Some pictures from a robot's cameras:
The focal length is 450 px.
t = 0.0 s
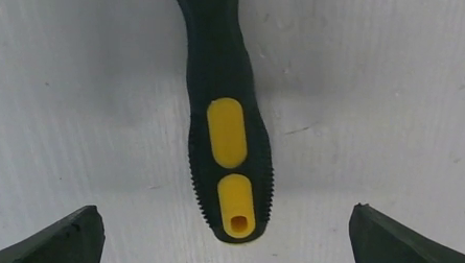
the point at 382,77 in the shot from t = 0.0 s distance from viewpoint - 16.8cm.
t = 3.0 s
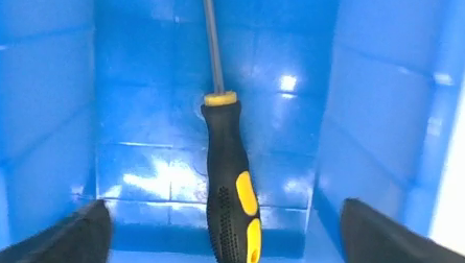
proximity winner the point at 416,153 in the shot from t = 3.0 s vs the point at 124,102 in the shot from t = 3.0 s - The point at 416,153 in the shot from t = 3.0 s.
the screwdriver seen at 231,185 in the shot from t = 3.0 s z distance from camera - 23.4cm.
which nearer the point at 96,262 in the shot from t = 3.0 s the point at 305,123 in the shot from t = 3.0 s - The point at 96,262 in the shot from t = 3.0 s.
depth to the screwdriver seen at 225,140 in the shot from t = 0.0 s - 15.1cm.
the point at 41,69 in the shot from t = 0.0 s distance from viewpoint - 16.4cm.
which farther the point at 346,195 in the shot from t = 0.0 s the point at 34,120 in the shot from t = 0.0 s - The point at 346,195 in the shot from t = 0.0 s.
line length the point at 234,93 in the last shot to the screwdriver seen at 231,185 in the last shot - 4.8cm.
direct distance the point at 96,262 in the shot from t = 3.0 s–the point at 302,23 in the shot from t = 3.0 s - 16.1cm.
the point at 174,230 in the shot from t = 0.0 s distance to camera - 20.2cm.
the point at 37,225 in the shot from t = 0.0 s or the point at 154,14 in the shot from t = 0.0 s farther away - The point at 37,225 in the shot from t = 0.0 s.
